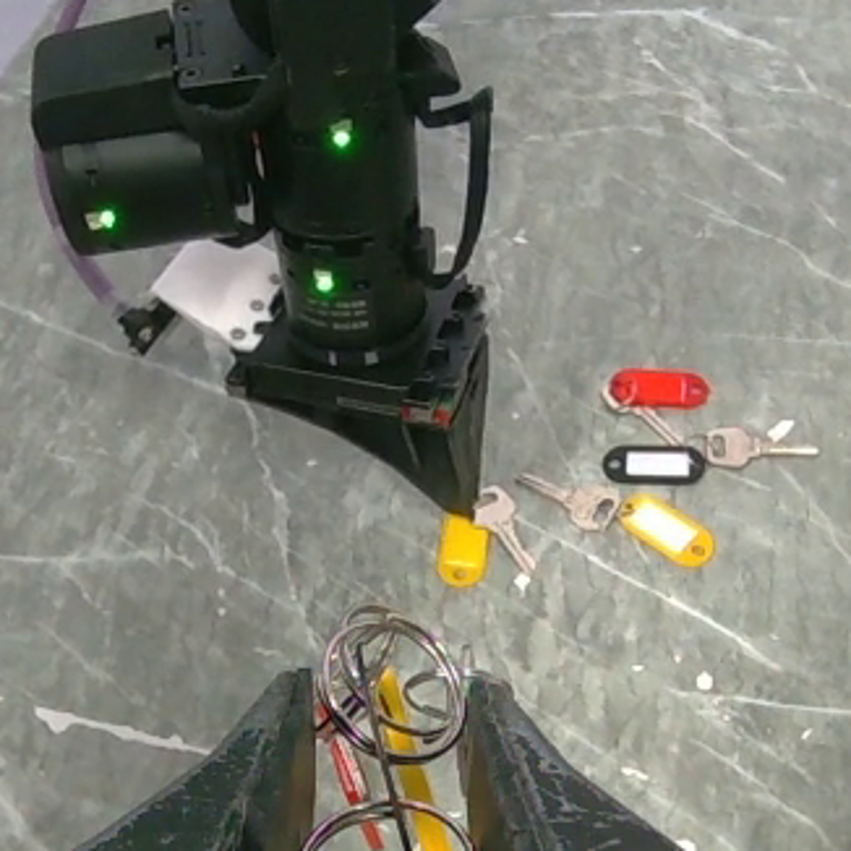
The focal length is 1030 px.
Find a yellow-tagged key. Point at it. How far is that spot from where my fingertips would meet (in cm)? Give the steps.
Where the fingertips would meet: pixel (416, 707), depth ≈ 14.9 cm
Yellow-tagged key: pixel (651, 520), depth ≈ 48.5 cm
Ahead = object depth - fingertip depth = 48.5 - 14.9 = 33.6 cm
Right of the fingertips ≈ 11.4 cm
Down from the fingertips ≈ -4.6 cm
Straight-line distance = √(ahead² + right² + down²) = √(33.6² + 11.4² + (-4.6)²) = 35.8 cm
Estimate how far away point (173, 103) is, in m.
0.33
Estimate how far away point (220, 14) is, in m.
0.33
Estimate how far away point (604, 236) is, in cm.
58.8
